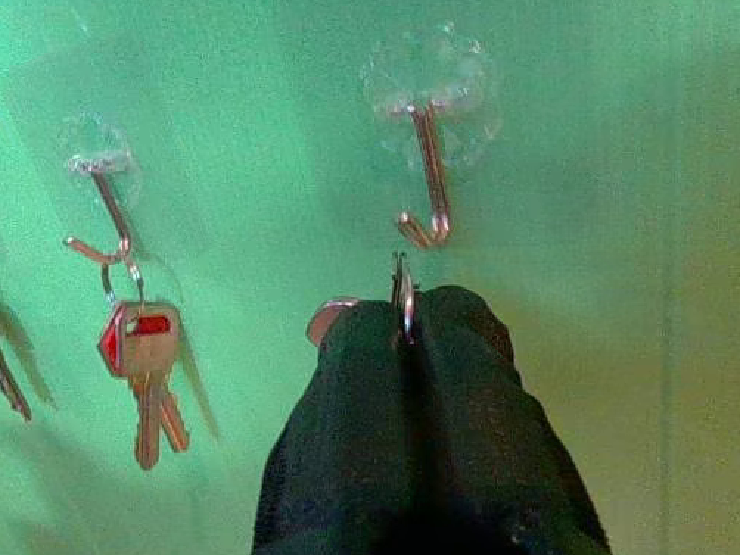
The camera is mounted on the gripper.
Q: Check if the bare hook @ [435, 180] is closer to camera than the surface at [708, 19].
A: no
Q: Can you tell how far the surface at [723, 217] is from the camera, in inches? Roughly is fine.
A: 3
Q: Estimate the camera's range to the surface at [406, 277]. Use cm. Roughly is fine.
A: 11
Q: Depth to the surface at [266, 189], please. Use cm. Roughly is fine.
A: 12
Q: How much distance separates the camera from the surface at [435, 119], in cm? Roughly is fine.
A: 10
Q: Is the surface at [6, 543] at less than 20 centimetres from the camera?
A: no
